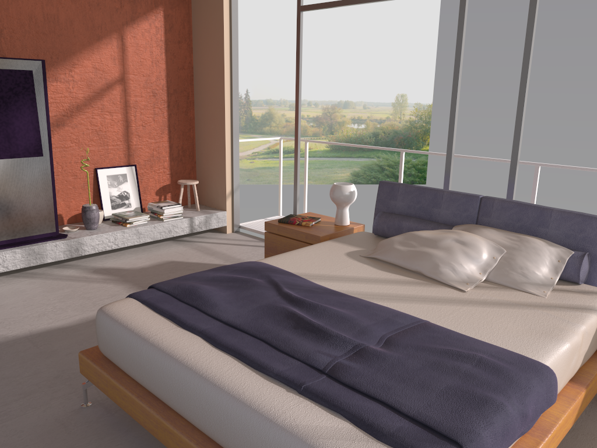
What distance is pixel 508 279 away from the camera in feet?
9.64

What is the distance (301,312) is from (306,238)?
1621mm

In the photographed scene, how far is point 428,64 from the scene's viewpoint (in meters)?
22.6

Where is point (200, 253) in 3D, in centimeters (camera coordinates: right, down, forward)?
(-100, 30, 532)

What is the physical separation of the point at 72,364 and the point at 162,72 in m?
3.66

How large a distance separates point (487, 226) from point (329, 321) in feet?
5.39

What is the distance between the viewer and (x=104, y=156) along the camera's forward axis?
5435 mm

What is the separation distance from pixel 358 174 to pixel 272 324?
21516 millimetres

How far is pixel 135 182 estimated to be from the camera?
18.7ft

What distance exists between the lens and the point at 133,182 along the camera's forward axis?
18.6ft

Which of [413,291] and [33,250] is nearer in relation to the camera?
[413,291]

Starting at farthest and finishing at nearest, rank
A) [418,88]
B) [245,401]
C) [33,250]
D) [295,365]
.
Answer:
[418,88]
[33,250]
[295,365]
[245,401]

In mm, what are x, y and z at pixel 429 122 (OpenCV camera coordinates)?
(5891, -4579, 23271)

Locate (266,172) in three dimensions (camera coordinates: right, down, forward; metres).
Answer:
(-1.41, -2.27, 22.99)

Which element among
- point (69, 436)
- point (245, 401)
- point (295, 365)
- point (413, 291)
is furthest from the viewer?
point (413, 291)

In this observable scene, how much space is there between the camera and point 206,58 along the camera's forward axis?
19.1ft

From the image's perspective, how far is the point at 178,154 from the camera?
6.08 metres

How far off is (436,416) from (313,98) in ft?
70.9

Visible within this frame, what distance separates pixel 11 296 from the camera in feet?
13.5

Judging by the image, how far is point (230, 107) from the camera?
5.78m

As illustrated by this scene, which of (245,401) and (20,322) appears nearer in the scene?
(245,401)

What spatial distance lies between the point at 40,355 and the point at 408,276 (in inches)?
91.3

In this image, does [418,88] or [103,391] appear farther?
[418,88]
